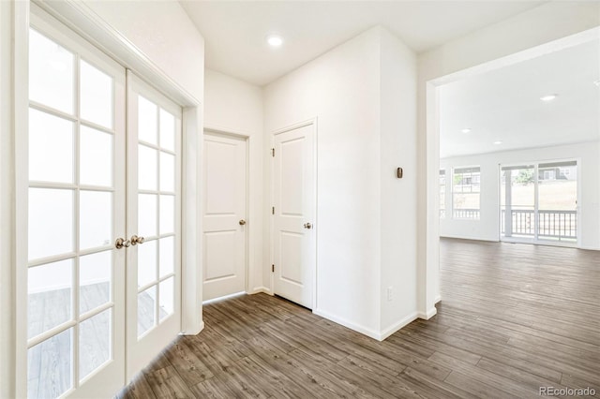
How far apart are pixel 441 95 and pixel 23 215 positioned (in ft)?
14.8

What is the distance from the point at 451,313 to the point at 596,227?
694 cm

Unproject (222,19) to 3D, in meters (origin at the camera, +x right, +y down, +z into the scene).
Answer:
(-0.66, -1.54, 2.36)

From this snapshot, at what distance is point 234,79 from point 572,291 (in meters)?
5.18

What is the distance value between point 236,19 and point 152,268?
2.16 metres

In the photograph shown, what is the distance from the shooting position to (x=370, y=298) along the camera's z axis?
246 centimetres

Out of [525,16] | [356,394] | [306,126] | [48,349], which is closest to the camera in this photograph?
[48,349]

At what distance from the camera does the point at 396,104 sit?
8.50 ft

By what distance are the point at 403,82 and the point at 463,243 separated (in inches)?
268

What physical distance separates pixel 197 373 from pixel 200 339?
0.49 metres

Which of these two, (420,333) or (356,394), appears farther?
(420,333)

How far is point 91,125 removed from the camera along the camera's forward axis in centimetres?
151

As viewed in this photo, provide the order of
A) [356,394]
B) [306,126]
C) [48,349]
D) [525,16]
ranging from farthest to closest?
1. [306,126]
2. [525,16]
3. [356,394]
4. [48,349]

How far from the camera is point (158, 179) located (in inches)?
85.0

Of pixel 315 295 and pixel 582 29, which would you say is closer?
pixel 582 29

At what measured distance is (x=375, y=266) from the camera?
243cm

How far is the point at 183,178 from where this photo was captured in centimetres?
247

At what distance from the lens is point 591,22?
6.34ft

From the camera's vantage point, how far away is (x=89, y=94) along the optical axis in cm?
152

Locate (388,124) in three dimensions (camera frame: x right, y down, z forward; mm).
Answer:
(804, -685, 2504)

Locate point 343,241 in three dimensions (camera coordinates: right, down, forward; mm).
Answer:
(427, 408, 2701)

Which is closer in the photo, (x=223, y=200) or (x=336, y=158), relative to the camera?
(x=336, y=158)

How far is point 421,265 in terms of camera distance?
284 centimetres
